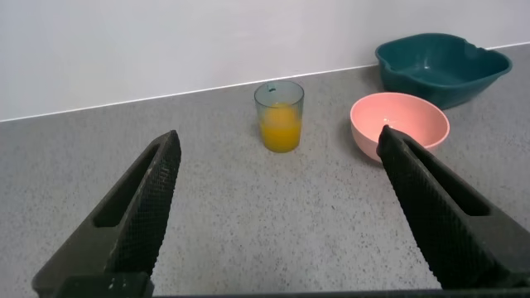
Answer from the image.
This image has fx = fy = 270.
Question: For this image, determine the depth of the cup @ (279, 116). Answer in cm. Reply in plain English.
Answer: The cup @ (279, 116) sits 43.6 centimeters from the camera.

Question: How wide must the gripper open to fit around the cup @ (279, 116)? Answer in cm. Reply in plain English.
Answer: The span of the cup @ (279, 116) from edge to edge is 7.4 centimeters.

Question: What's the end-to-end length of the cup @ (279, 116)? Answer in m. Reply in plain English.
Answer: The actual length of the cup @ (279, 116) is close to 0.130 meters.

